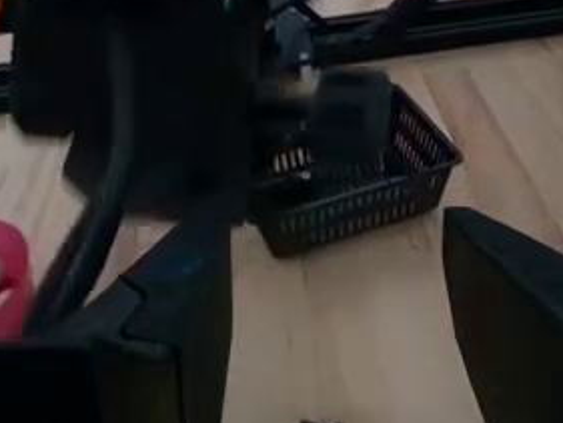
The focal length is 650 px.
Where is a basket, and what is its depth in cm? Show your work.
Position in the image: (321, 203)
Endpoints: (262, 232), (442, 130)
Apparent size = √((442 − 262)² + (232 − 130)²) = 207 px
True size ≈ 15.2 cm
Distance = focal length × true size ÷ apparent size = 650 × 15.2 ÷ 207 = 47.7 cm
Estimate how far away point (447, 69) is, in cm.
64.4
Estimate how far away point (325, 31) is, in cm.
69.3
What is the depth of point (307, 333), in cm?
40.7
